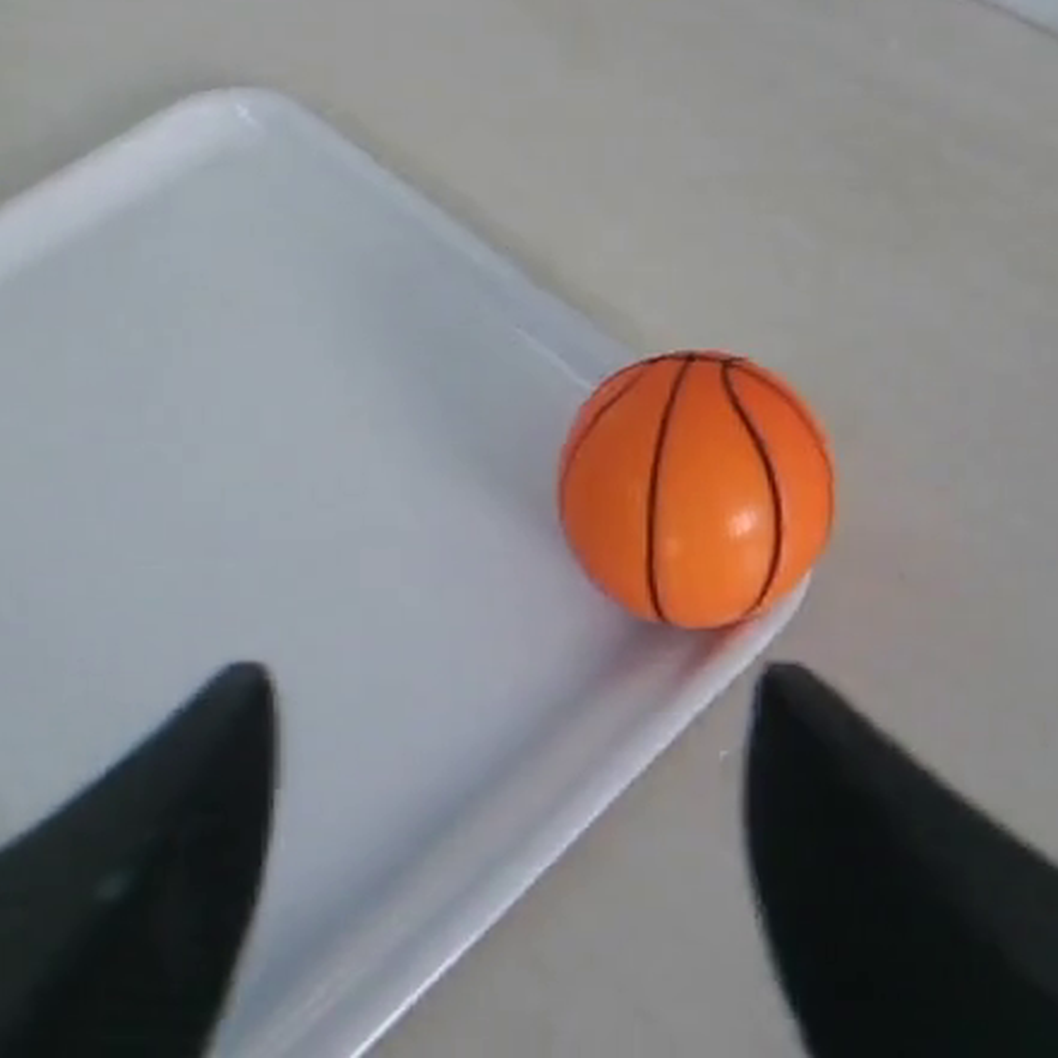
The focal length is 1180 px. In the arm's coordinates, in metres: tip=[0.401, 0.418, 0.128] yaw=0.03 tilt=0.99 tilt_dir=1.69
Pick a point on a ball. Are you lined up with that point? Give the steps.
Ball: pixel (696, 464)
Spot straight below the gripper: (593, 1006)
Gap right in the image ≈ 0.025 m
Gap up in the image ≈ 0.080 m
Image right, in the arm's axes = (cos(yaw), sin(yaw)) = (cos(0.03), sin(0.03)) = (1.000, 0.030)
Image up, in the arm's axes = (-sin(yaw), cos(yaw)) = (-0.030, 1.000)
Move = gap right × image right + gap up × image up = 0.025 × (1.000, 0.030) + 0.080 × (-0.030, 1.000) = (0.023, 0.081) m
Target = tip + move = (0.401, 0.418) + (0.023, 0.081) = (0.424, 0.499) m
Distance to move = √(0.023² + 0.081²) = 0.084 m
Lined up (within 0.02 m)? 0.084 ≥ 0.02, so no
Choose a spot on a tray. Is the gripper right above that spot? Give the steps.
Tray: pixel (217, 404)
Spot straight below the gripper: (593, 1006)
Gap right in the image ≈ -0.098 m
Gap up in the image ≈ 0.151 m
Image right, in the arm's axes = (cos(yaw), sin(yaw)) = (cos(0.03), sin(0.03)) = (1.000, 0.030)
Image up, in the arm's axes = (-sin(yaw), cos(yaw)) = (-0.030, 1.000)
Move = gap right × image right + gap up × image up = -0.098 × (1.000, 0.030) + 0.151 × (-0.030, 1.000) = (-0.103, 0.148) m
Target = tip + move = (0.401, 0.418) + (-0.103, 0.148) = (0.298, 0.566) m
Distance to move = √((-0.103)² + 0.148²) = 0.180 m
Lined up (within 0.02 m)? 0.180 ≥ 0.02, so no
